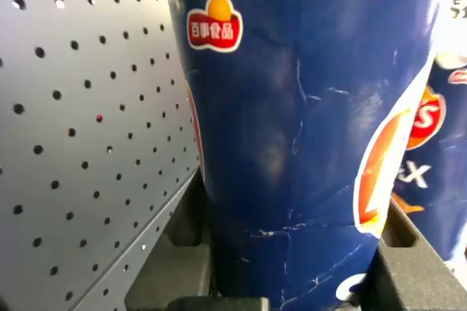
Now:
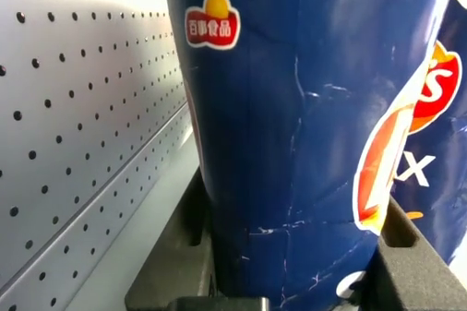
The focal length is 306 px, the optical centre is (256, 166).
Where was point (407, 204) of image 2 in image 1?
[410, 200]
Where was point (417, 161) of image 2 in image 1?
[416, 168]
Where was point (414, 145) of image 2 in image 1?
[412, 156]
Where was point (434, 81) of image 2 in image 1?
[424, 114]
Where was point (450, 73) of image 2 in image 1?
[436, 109]
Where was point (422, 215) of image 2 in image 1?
[423, 209]
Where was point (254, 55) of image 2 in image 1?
on the gripper
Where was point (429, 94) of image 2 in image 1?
[422, 122]
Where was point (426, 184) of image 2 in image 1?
[425, 186]
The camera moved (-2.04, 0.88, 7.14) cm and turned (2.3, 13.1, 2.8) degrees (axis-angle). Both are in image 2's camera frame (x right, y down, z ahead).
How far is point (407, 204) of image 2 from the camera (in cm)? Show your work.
In image 1: (410, 200)
Lens distortion: small
With the camera's turn undone = (410, 200) rotated by (-2.3, -13.1, -2.8) degrees = (332, 204)
Disparity in x = 332 − 407 = -75 px
Pixels from centre = 332 − 256 = 76 px
Depth = (focal length × move right − pixels from centre × move ahead) / disparity = (306 × (-2.04) − 76 × 7.14) / (-75) = (-624.24 − 542.64) / (-75) = -1166.88 / (-75) = 15.6 cm
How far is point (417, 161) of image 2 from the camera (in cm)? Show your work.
In image 1: (416, 168)
Lens distortion: small
With the camera's turn undone = (416, 168) rotated by (-2.3, -13.1, -2.8) degrees = (335, 174)
Disparity in x = 335 − 417 = -82 px
Pixels from centre = 335 − 256 = 79 px
Depth = (focal length × move right − pixels from centre × move ahead) / disparity = (306 × (-2.04) − 79 × 7.14) / (-82) = (-624.24 − 564.06) / (-82) = -1188.3 / (-82) = 14.5 cm
